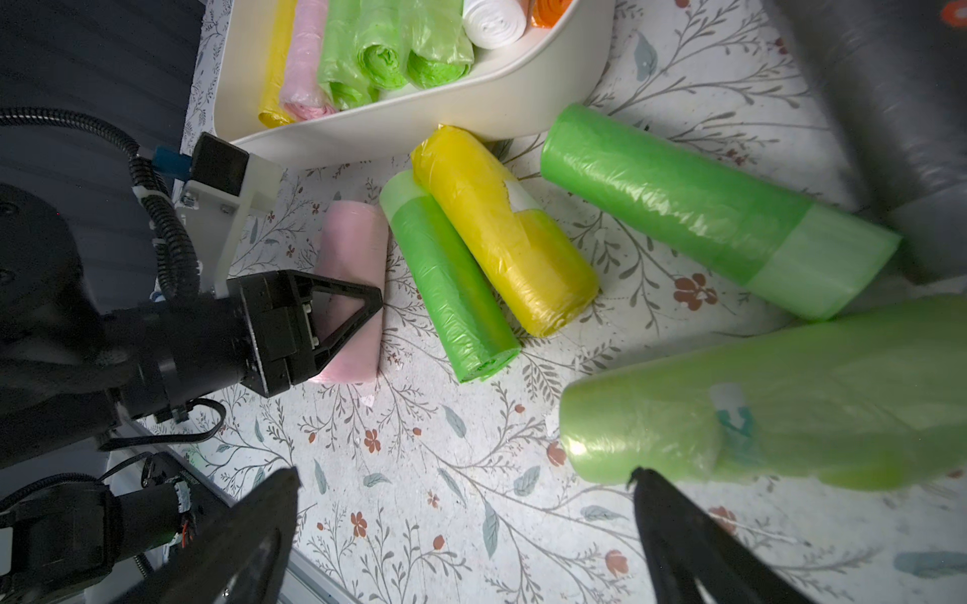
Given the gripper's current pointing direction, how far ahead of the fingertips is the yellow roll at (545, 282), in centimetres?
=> 10.0 centimetres
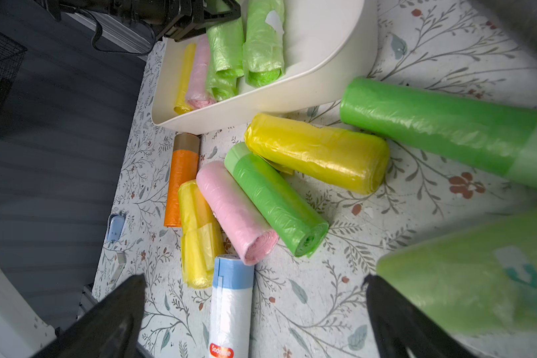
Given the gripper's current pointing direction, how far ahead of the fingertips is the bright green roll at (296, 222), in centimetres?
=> 9.7 centimetres
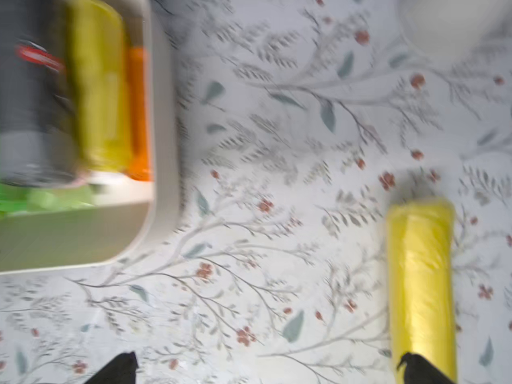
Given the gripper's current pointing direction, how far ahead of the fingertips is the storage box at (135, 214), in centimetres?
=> 20.3 centimetres
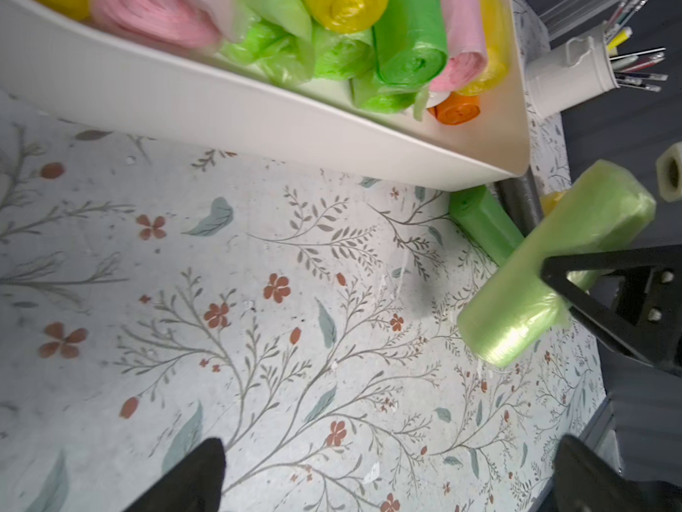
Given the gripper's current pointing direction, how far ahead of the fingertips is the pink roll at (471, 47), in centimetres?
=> 20.4 centimetres
